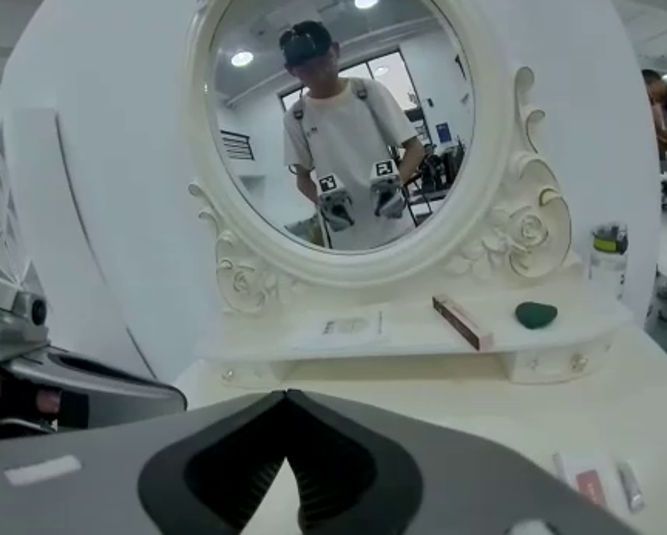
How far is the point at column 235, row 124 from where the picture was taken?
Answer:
around 14.9 in
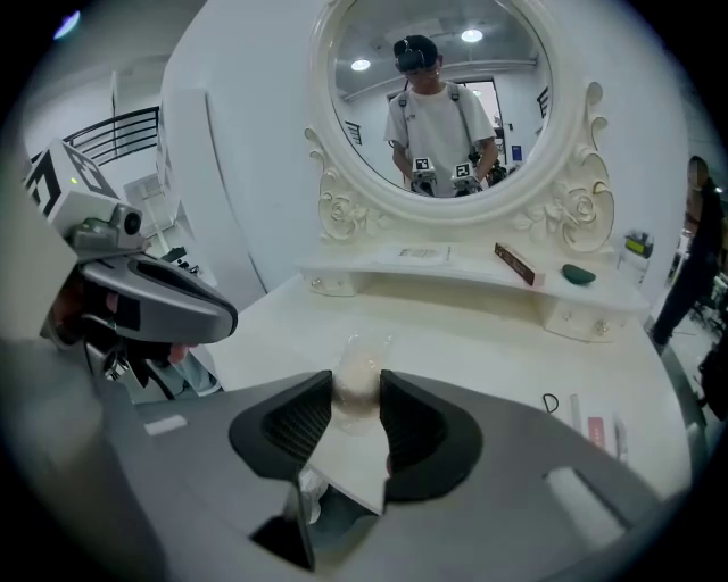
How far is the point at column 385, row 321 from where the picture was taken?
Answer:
around 12.3 in
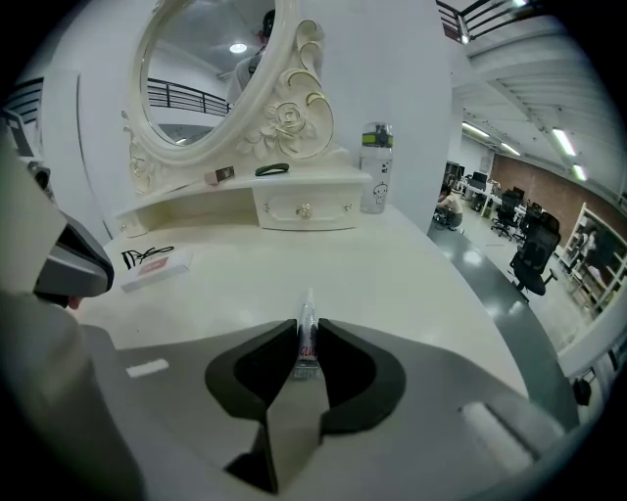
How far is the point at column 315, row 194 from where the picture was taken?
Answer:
around 7.9 in
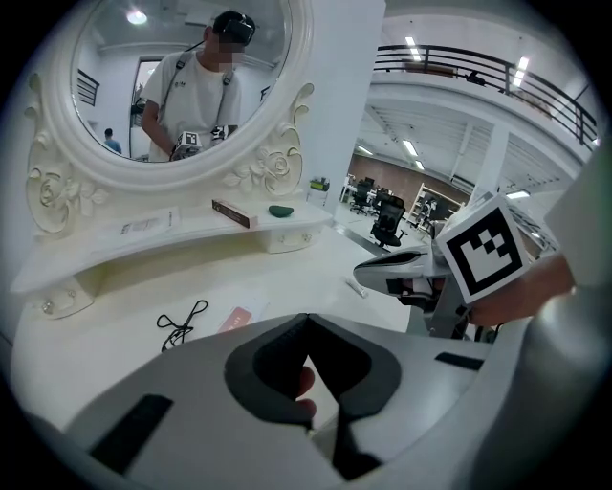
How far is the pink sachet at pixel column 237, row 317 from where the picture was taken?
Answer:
around 7.0 in
